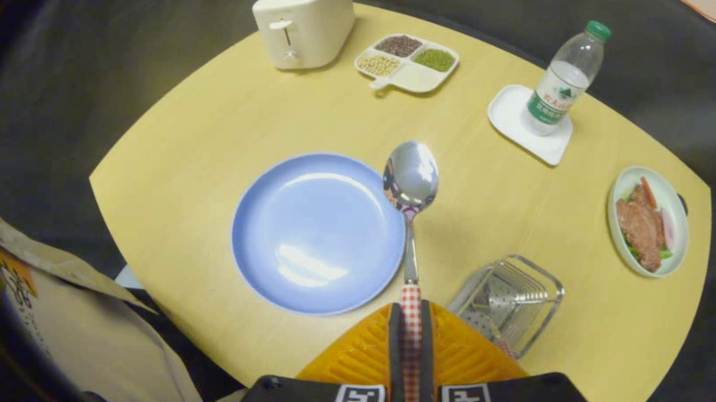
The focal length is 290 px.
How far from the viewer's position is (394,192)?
0.19 meters

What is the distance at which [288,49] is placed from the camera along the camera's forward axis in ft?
1.41

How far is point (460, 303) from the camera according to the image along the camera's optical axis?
0.28m

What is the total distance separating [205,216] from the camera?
397 mm

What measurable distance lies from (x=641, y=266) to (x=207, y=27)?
3.899ft

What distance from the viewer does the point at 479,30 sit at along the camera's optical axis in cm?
51.1

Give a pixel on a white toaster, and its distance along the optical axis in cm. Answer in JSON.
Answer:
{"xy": [303, 20], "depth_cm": 36.7}

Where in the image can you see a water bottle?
(565,80)

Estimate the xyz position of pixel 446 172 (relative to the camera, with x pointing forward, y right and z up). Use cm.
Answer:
(37.7, 11.8, 4.5)

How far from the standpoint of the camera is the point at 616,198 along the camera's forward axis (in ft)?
1.01

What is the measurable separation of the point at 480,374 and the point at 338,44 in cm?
56.4

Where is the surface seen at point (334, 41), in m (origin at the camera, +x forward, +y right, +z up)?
(0.447, -0.057, 0.322)

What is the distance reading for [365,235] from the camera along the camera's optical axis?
0.34m

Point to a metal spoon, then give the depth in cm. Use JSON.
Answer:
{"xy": [410, 185], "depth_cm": 19.3}

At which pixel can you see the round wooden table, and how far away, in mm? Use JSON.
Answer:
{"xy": [196, 164], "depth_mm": 436}

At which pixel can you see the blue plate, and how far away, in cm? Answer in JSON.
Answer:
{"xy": [315, 230], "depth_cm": 35.5}

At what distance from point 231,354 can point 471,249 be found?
1.159 feet

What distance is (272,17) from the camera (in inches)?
14.27

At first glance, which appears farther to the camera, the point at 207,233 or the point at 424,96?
the point at 424,96

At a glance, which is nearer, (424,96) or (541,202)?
(541,202)

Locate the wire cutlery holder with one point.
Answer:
(509, 302)

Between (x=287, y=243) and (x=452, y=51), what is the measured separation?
471 millimetres

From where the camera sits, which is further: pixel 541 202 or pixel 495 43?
pixel 495 43
